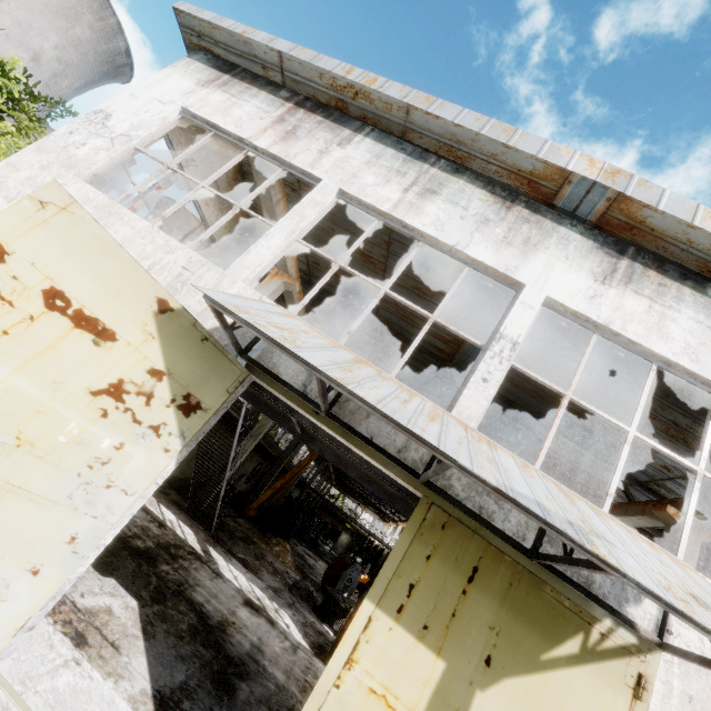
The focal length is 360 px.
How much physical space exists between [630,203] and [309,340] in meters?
5.90

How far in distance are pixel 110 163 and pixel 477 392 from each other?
7957 millimetres

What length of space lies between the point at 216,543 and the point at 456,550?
11467 millimetres

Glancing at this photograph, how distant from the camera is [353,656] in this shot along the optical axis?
12.0ft

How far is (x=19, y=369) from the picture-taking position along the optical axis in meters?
3.27

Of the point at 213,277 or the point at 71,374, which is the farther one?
the point at 213,277

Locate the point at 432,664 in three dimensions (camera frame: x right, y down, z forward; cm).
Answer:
(79, 317, 364)

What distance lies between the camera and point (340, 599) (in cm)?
1380

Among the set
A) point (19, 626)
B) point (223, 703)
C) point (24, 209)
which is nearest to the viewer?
point (24, 209)

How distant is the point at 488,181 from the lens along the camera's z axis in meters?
6.80

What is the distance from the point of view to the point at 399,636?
147 inches

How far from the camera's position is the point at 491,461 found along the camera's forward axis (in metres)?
3.54

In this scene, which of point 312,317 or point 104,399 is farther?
point 312,317

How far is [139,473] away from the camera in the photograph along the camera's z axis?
4152mm

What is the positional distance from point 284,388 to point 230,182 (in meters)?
8.99

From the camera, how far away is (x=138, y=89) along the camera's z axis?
7.67 m

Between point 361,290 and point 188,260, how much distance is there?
7.61m

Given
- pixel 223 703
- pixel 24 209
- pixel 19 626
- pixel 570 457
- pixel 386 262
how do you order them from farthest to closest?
pixel 570 457
pixel 386 262
pixel 223 703
pixel 19 626
pixel 24 209

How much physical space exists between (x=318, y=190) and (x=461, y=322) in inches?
246

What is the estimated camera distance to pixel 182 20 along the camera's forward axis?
816 cm

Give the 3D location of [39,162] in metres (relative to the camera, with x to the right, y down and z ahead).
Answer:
(-5.87, -3.58, 6.60)

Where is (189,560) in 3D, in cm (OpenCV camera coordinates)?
(-449, 554, 961)

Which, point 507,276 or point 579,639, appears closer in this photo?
point 579,639
